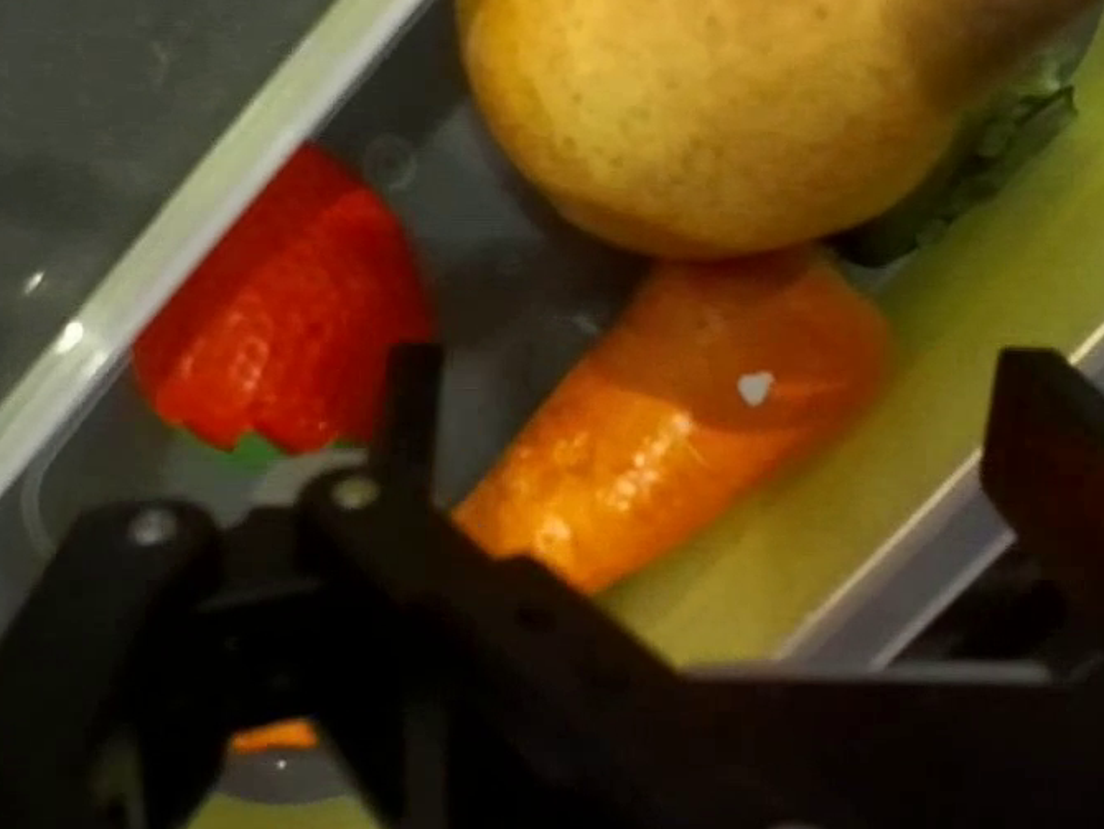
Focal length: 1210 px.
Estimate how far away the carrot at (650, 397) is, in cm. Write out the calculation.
Real size: about 3.3 cm
Edge pixels: (595, 347), (752, 490)
Size in pixels = sqrt((752 - 595)^2 + (490 - 347)^2) = 212 px
Distance from the camera = focal length * real size / size in pixels = 1210 * 3.3 / 212 = 18.8 cm
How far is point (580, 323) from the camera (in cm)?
21.9
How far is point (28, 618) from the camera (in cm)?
9.8
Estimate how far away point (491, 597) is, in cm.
9.5
